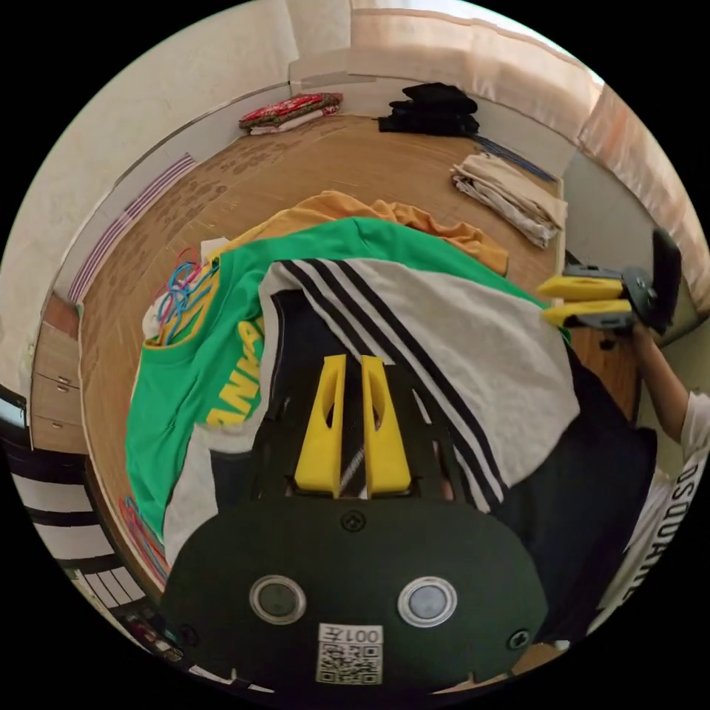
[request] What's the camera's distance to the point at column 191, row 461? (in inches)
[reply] 7.4
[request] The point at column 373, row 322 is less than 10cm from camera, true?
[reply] no
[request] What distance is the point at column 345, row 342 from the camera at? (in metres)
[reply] 0.220
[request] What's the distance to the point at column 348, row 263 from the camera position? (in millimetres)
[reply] 229
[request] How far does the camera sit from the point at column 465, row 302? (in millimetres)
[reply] 227
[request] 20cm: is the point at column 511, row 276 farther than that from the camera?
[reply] yes
